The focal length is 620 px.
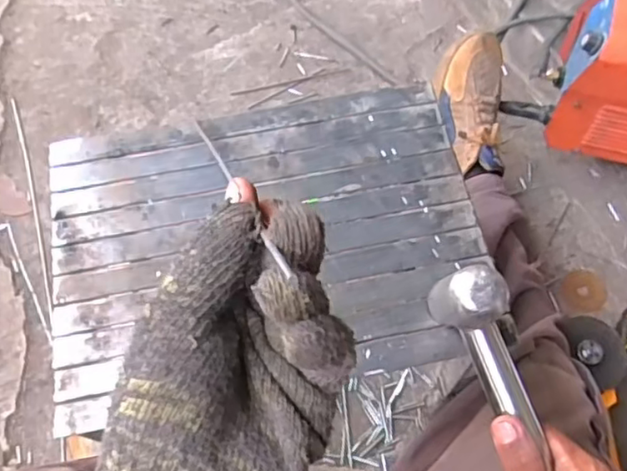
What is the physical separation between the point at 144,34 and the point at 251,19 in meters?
0.20

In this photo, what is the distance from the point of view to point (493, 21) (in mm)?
1039

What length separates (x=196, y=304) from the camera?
0.24 m

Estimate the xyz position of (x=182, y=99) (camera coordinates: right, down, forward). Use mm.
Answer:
(-221, -228, 1049)

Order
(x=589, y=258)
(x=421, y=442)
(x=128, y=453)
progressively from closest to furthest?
(x=128, y=453) < (x=421, y=442) < (x=589, y=258)

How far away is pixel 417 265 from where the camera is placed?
1.624 feet

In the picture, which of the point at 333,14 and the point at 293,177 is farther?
the point at 333,14

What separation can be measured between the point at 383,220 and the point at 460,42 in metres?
0.44

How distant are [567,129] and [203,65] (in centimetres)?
60.9

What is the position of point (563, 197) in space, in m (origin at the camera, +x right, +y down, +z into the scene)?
(0.385, -0.058, 0.949)

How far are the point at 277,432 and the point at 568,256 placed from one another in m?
0.77

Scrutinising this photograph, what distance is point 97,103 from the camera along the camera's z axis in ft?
3.50

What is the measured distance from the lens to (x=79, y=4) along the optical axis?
117.2 cm

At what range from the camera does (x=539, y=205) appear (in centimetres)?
95.0

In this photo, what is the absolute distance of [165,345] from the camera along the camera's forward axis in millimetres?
231

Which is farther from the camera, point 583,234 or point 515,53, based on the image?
point 515,53

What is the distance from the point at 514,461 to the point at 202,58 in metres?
0.90

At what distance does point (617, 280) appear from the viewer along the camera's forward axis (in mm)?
892

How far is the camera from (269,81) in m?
1.06

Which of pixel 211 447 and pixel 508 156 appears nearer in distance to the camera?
pixel 211 447

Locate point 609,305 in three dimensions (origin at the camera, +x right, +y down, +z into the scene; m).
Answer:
(0.426, 0.100, 0.885)

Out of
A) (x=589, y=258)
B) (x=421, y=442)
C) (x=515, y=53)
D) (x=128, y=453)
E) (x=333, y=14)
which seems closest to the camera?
(x=128, y=453)

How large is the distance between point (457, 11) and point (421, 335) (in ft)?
2.67
